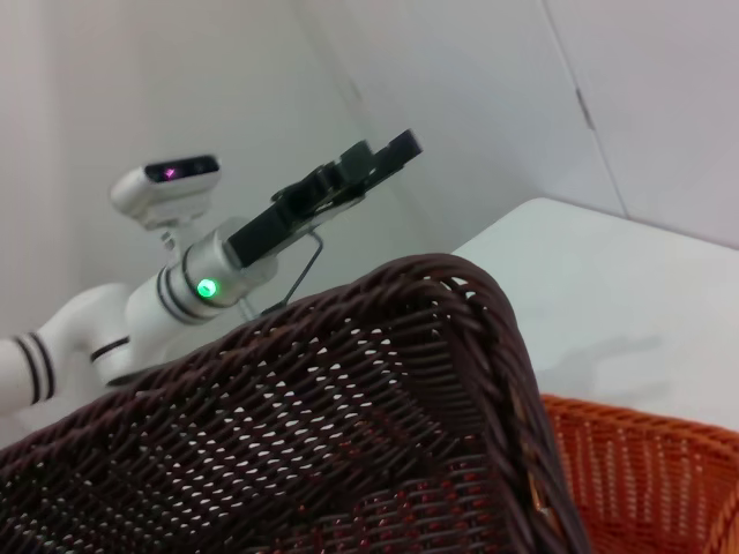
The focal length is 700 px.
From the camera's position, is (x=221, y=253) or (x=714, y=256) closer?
(x=221, y=253)

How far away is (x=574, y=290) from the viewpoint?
0.722 metres

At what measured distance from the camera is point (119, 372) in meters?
0.544

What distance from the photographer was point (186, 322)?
0.518 metres

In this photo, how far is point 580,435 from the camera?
0.455 m

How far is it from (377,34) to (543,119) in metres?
0.380

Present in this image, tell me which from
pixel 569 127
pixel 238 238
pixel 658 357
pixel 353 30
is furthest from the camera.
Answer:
pixel 353 30

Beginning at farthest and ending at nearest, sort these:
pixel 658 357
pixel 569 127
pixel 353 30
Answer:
1. pixel 353 30
2. pixel 569 127
3. pixel 658 357

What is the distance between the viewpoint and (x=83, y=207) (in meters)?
1.257

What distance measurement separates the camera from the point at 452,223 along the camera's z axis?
1308 mm

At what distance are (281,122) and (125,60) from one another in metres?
0.296

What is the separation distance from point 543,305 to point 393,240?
0.857 meters

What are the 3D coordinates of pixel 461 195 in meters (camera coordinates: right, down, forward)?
(0.142, -0.140, 1.178)

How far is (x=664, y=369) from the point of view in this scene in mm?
570

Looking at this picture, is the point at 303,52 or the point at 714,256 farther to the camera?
the point at 303,52

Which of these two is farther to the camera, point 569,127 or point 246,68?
point 246,68

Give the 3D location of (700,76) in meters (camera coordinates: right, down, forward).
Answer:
(0.254, -0.159, 0.555)

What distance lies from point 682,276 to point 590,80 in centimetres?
20.7

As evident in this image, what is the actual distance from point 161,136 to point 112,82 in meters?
0.119

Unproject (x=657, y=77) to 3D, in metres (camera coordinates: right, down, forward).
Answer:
(0.237, -0.170, 0.598)

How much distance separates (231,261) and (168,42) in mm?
897

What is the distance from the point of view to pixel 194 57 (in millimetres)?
1254

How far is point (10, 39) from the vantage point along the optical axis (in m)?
1.127
